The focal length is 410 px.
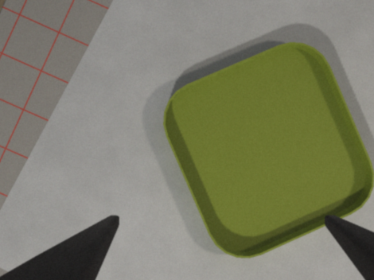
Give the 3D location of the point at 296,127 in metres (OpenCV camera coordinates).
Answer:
(0.111, -0.013, 0.417)

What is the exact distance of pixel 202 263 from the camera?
0.42 m

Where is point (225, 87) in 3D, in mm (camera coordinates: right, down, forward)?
(39, -53, 415)

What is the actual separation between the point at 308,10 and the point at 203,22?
0.11m

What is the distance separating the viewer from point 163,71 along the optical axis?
0.41 metres

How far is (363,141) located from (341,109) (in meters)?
0.04

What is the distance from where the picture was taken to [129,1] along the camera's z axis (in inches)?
16.28

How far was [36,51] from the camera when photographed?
1.348 ft

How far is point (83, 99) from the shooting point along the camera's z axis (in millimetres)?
412

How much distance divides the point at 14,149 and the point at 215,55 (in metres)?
0.22

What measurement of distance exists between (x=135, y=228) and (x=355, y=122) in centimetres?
25.0

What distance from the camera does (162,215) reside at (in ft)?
1.36

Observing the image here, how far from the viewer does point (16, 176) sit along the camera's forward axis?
41.1cm

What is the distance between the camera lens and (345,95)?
42.2cm

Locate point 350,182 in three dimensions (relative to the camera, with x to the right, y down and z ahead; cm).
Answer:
(16.7, 4.3, 42.0)

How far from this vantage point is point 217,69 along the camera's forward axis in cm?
41.7

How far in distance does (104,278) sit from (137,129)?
0.15m
